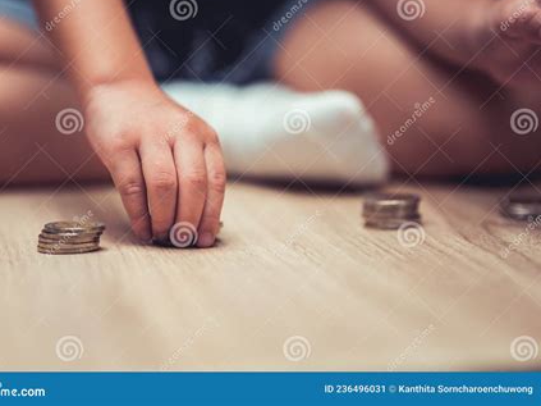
(1) Checking: how far is the silver coin @ (68,238) from the white sock @ (289,131)? Use a full sentence.
Solution: The distance of the silver coin @ (68,238) from the white sock @ (289,131) is about 0.184 meters.
(2) How long does the silver coin @ (68,238) measure from end to end? Use a full sentence.
Solution: A ruler laid along the silver coin @ (68,238) would read about 0.025 meters.
(3) At what distance from the camera does the white sock appear? Use a full sentence.
Solution: Measured from the camera, the white sock is 0.694 meters away.
(4) Camera-to-silver coin @ (68,238) range? Use a full sentence.
Solution: From the viewpoint of this photo, the silver coin @ (68,238) is 0.548 meters away.
